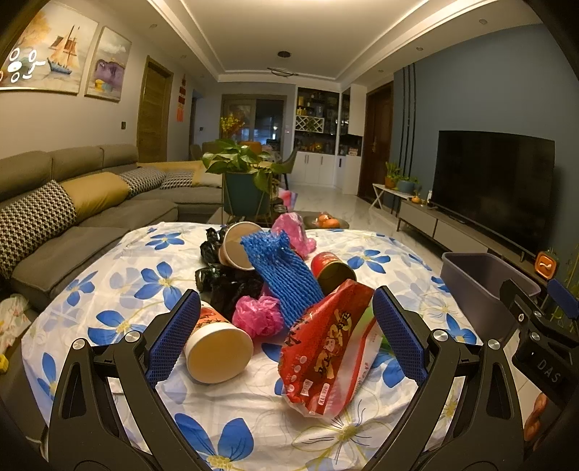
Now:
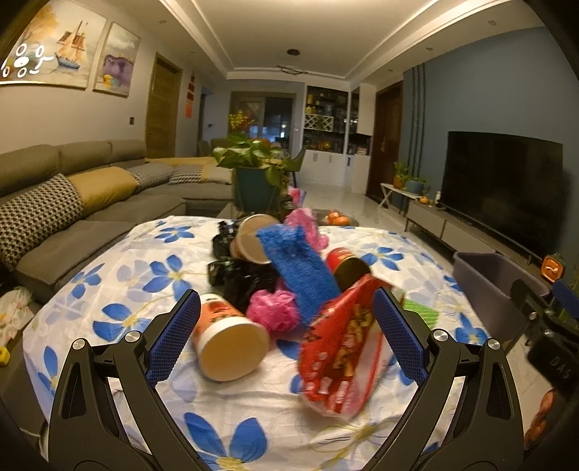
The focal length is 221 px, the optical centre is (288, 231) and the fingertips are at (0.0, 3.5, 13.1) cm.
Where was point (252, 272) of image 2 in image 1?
[238, 278]
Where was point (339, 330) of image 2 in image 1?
[320, 334]
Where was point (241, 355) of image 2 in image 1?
[227, 359]
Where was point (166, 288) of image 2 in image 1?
[156, 295]
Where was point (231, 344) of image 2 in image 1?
[216, 348]
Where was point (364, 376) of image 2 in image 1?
[346, 378]
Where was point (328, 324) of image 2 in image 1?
[308, 328]
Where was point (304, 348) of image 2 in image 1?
[284, 352]
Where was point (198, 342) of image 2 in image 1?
[185, 346]
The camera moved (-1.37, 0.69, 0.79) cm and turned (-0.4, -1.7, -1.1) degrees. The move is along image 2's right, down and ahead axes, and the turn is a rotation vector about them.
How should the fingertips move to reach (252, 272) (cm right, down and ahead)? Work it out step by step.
Same point in image 1: (238, 278)
Lens distortion: small
Corrected for the turn = (238, 278) rotated by (0.4, 1.7, 1.1) degrees = (244, 275)
Disparity in x = 244 − 252 = -8 px, too small to triangulate
Estimated depth ≈ 30.5 cm
Right of the camera = (x − centre x) × depth / focal length = (252 − 288) × 30.5 / 221 = -5.0 cm
Down from the camera = (y − centre y) × depth / focal length = (272 − 231) × 30.5 / 221 = 5.7 cm
From the fingertips = (right, down, depth) − fingertips = (-5.0, 5.7, 30.5) − (0.0, 3.5, 13.1) = (-5.0, 2.2, 17.4) cm
Is that point where the fingertips would close? no
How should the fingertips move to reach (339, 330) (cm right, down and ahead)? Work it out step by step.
Same point in image 1: (320, 334)
Lens distortion: too large to triangulate
Estimated depth ≈ 19.2 cm
Right of the camera ≈ 4.9 cm
Down from the camera ≈ 9.5 cm
From the fingertips = (right, down, depth) − fingertips = (4.9, 9.5, 19.2) − (0.0, 3.5, 13.1) = (4.9, 6.0, 6.1) cm
Is that point where the fingertips would close? no
